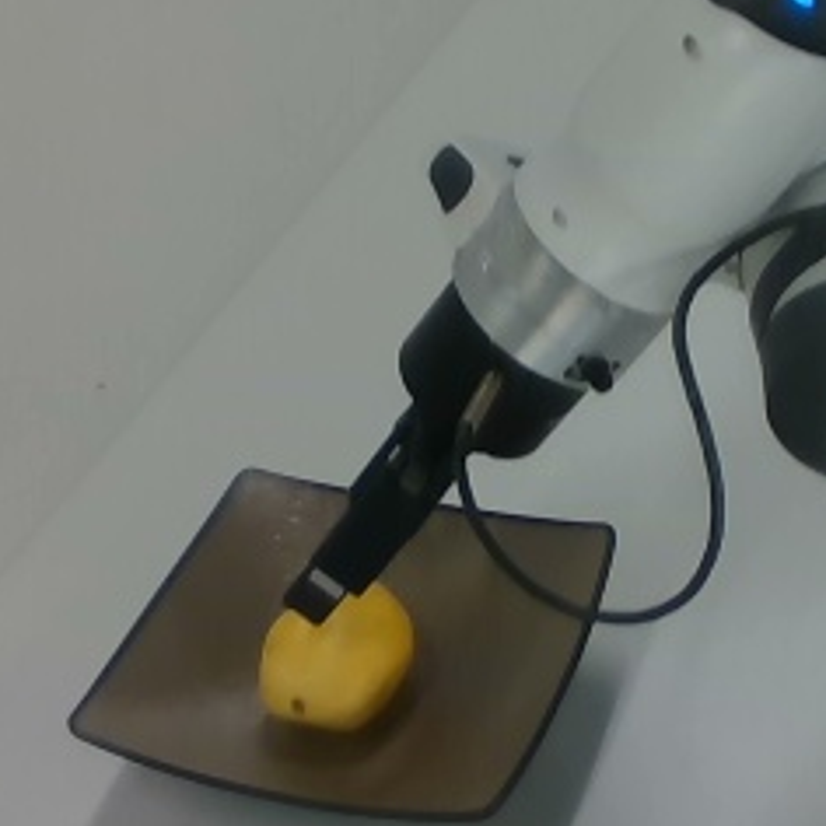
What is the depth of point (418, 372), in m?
0.89
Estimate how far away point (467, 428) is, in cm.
88.0
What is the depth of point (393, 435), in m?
0.91
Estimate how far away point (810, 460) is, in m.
0.81
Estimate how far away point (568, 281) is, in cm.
82.6
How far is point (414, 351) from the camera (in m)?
0.89
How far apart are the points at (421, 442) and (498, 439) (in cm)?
3.3
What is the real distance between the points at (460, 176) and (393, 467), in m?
0.12
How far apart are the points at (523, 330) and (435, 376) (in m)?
0.05
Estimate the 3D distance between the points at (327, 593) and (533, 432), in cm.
11.6
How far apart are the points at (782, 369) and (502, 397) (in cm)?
12.6
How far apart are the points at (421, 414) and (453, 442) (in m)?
0.02
